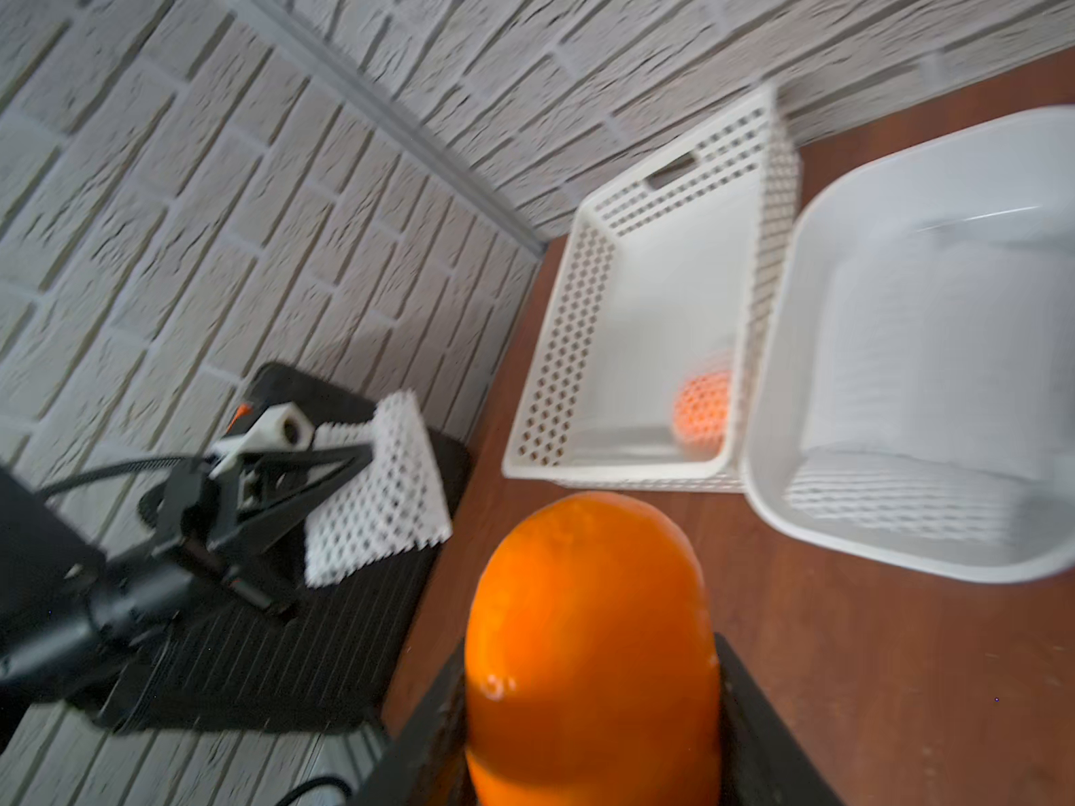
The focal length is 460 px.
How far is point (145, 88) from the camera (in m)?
0.52
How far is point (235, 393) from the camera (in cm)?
57.7
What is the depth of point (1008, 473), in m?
0.22
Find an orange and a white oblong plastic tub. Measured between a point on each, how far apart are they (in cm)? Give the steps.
Orange: at (588, 644), depth ~ 7.1 cm
White oblong plastic tub: at (1028, 177), depth ~ 27.1 cm
Gap across the image ~ 30.4 cm
Depth gap = 27.1 - 7.1 = 20.0 cm
Distance = sqrt(gap across the image**2 + depth gap**2) = sqrt(30.4**2 + 20.0**2) = 36.4 cm
